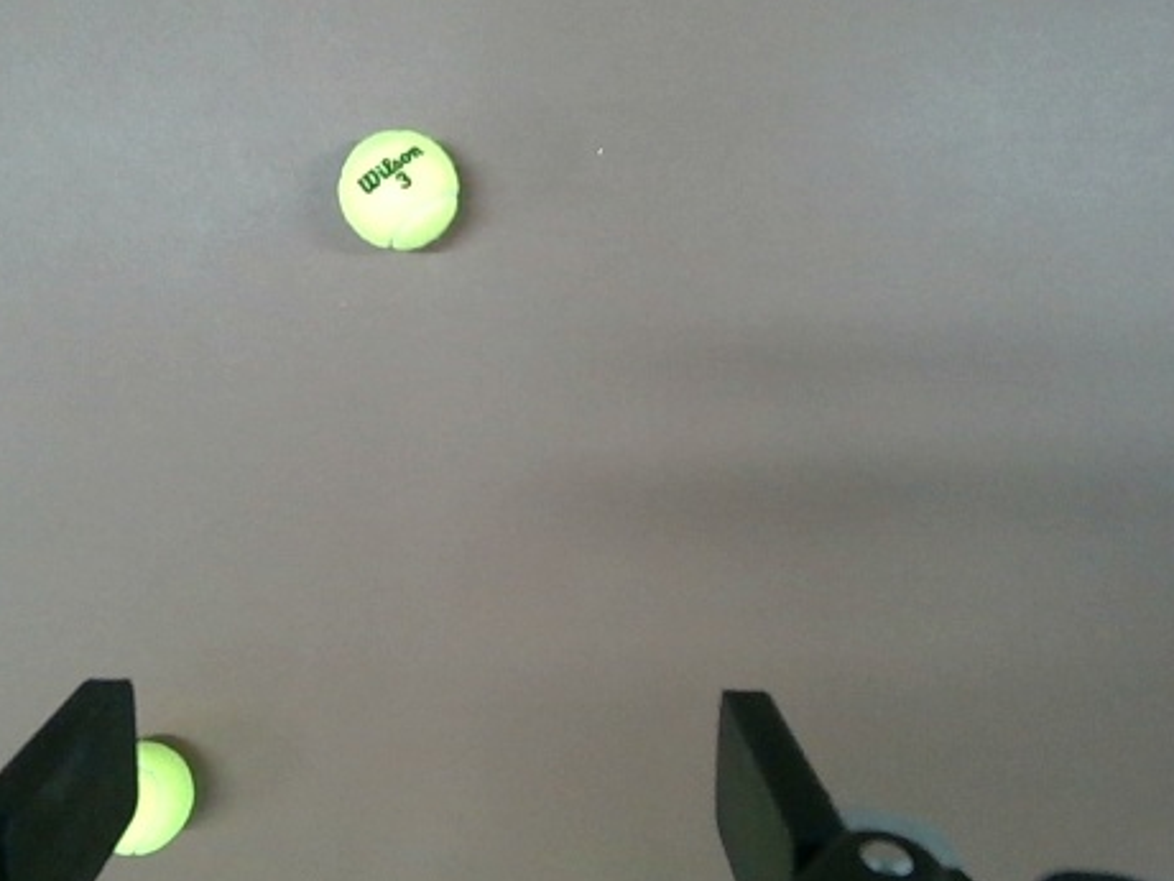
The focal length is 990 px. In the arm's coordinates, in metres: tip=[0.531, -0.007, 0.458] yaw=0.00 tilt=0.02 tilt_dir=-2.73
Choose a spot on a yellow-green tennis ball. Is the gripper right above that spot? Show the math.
Yellow-green tennis ball: at (399, 182)
Spot straight below the gripper: (490, 398)
Error right in the image: about -0.047 m
Error up in the image: about 0.130 m
Image right, in the arm's axes = (cos(yaw), sin(yaw)) = (cos(0.00), sin(0.00)) = (1.000, 0.000)
Image up, in the arm's axes = (-sin(yaw), cos(yaw)) = (0.000, 1.000)
Move = error right * image right + error up * image up = -0.047 * (1.000, 0.000) + 0.130 * (0.000, 1.000) = (-0.047, 0.130) m
Target = tip + move = (0.531, -0.007) + (-0.047, 0.130) = (0.484, 0.123) m
Length of the move = sqrt((-0.047)^2 + 0.130^2) = 0.138 m
Lined up (within 0.02 m)? 0.138 >= 0.02, so no
